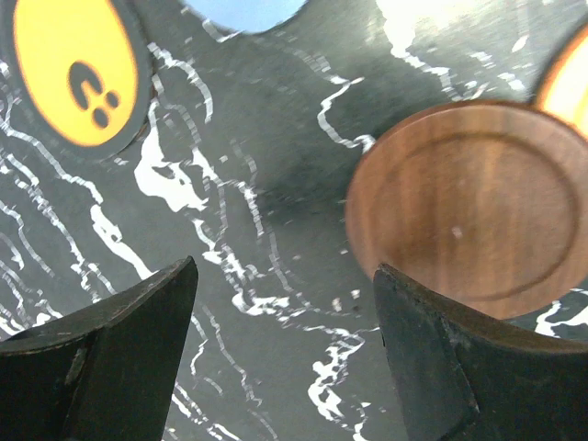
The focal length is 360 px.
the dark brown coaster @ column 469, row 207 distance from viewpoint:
134 mm.
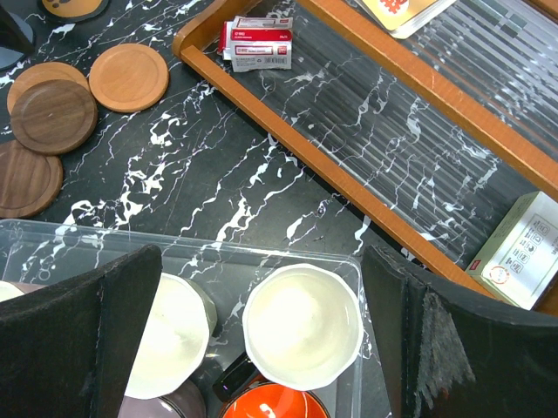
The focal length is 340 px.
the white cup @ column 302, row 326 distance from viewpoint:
252 mm.
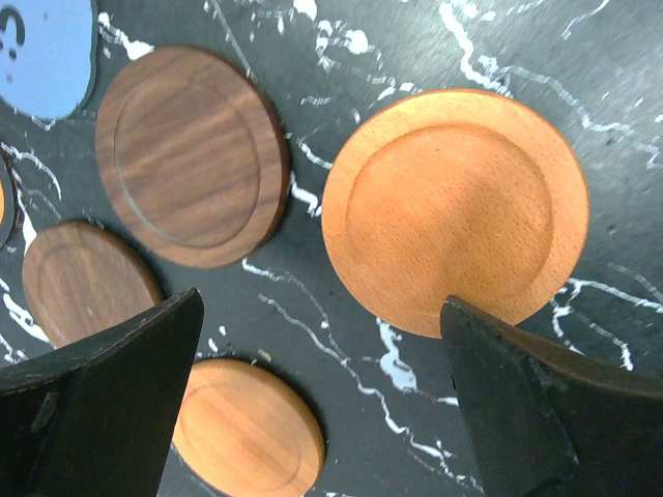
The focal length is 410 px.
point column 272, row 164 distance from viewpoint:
152 mm.
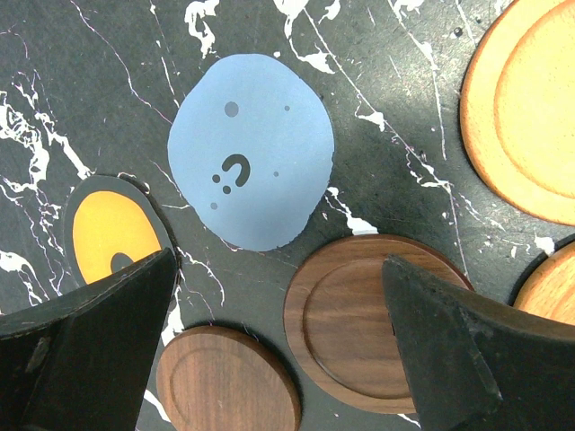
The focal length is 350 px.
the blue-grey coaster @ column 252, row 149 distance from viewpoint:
163 mm.
